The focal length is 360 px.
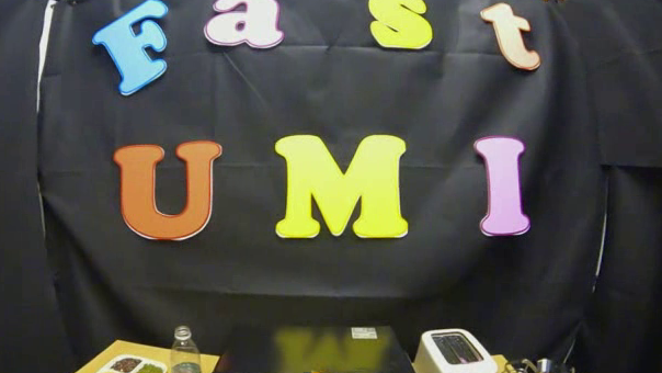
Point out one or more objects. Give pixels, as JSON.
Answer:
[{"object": "divided snack plate", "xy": [128, 369]}, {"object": "water bottle", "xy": [186, 368]}]

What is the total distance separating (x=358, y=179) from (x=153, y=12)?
0.835 m

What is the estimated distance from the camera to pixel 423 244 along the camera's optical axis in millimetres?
883

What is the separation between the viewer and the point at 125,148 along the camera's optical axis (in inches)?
33.35

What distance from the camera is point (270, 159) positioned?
89.1cm

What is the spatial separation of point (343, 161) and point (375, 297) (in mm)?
402

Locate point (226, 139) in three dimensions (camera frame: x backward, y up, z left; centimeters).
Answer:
(-88.3, 14.3, 26.8)

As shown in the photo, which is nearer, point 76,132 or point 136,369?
point 136,369

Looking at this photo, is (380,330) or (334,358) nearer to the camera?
(334,358)

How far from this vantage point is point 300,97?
0.905m

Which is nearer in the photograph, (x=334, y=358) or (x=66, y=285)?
(x=334, y=358)

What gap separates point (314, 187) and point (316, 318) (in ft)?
1.264

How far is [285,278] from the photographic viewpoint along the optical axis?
86.0 cm

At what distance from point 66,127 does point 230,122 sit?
0.507 metres

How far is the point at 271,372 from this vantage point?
450mm

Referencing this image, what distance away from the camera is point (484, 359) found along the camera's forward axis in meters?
0.547

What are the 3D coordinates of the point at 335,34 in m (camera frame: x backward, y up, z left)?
(-0.916, 0.487, -0.043)

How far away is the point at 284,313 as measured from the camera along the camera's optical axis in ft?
2.767
